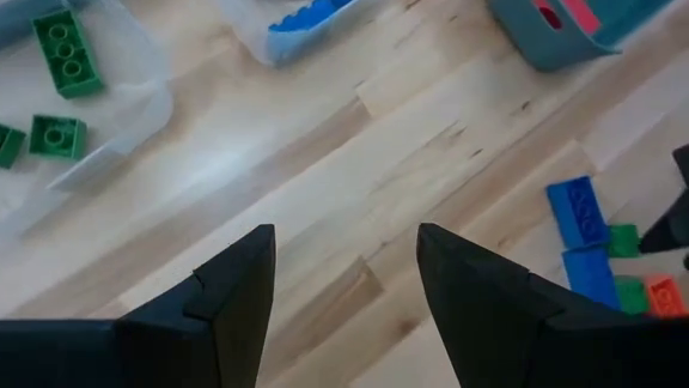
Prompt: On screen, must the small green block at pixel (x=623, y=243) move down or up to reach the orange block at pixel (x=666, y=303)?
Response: Down.

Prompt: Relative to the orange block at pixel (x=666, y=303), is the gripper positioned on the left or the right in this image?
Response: Left.

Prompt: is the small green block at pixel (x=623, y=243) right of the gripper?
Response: Yes.

